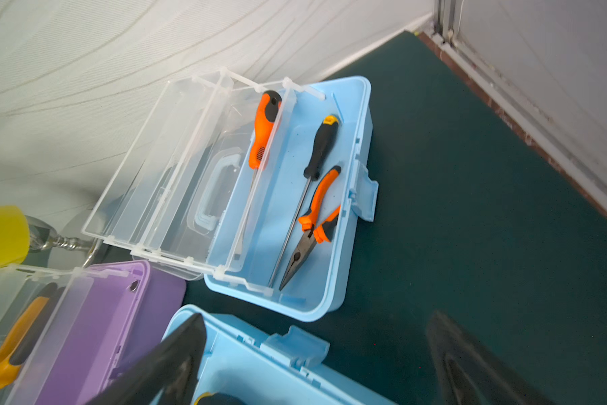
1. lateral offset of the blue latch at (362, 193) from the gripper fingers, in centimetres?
The lateral move that lines the hand up with the blue latch at (362, 193) is 6.1 cm to the right.
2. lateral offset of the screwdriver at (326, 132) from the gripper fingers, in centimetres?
The lateral move that lines the hand up with the screwdriver at (326, 132) is 2.2 cm to the right.
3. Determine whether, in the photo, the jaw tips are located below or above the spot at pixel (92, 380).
In the photo, the jaw tips are above the spot at pixel (92, 380).
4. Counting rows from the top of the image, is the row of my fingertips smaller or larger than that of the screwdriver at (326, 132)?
The row number is larger for the fingertips.
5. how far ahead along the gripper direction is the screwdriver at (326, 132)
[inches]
The approach depth from the fingertips to the screwdriver at (326, 132) is about 10.4 in.
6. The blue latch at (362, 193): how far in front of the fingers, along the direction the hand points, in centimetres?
Looking down the gripper's axis, the fingertips are behind the blue latch at (362, 193) by 18.0 cm.
